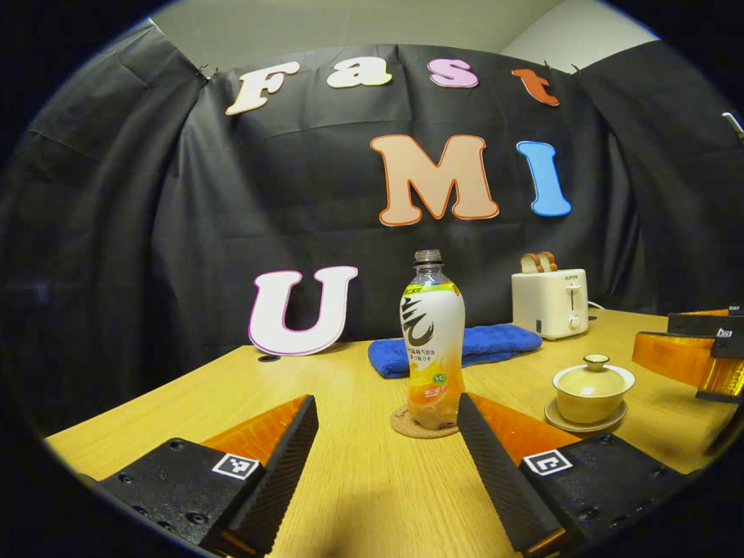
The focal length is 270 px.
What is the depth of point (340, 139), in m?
0.73
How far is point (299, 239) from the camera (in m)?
0.72
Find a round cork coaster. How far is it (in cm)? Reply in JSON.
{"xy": [403, 423], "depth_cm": 26.2}
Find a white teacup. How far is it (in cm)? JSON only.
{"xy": [593, 384], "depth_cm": 17.9}
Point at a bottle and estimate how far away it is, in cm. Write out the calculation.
Location: (433, 308)
Edges: (403, 339), (462, 339)
Size in the image = 462 - 403 = 59 px
True size ≈ 5.4 cm
Distance from the camera = focal length × true size / size in the image = 270 × 5.4 / 59 = 24.7 cm
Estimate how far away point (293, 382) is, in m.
0.41
